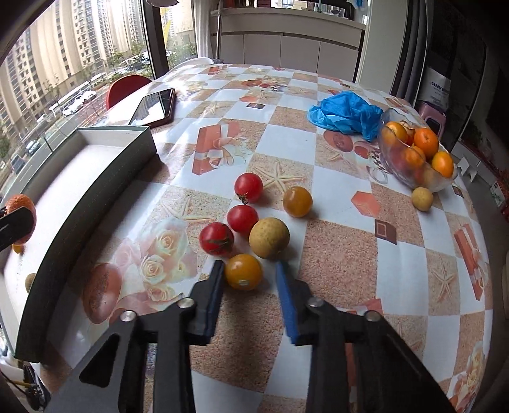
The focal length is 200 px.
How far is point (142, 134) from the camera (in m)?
0.170
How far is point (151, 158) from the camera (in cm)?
19.9
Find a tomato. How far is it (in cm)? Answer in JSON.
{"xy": [248, 184], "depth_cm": 14.9}
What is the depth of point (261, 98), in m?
0.288
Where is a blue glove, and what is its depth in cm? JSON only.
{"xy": [343, 112], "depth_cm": 21.4}
